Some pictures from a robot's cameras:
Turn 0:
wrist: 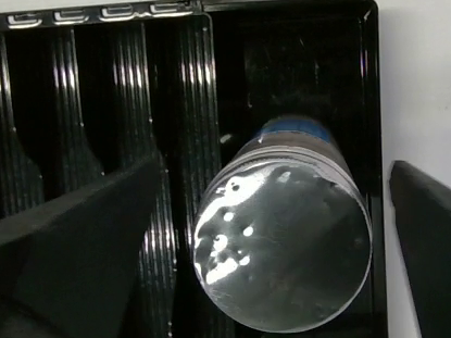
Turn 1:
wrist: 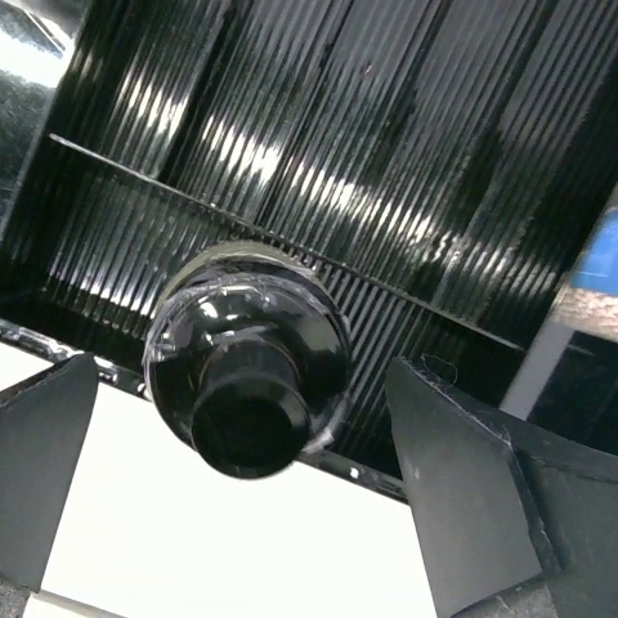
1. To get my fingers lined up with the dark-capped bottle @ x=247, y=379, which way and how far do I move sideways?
Looks like 4 mm right.
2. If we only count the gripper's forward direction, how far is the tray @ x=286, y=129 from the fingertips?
That'd be 123 mm.
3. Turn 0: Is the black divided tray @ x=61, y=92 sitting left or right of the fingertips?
Left for the black divided tray @ x=61, y=92.
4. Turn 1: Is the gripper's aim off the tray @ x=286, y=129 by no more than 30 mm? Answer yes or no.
yes
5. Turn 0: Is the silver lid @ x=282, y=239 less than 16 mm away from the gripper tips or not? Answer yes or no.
no
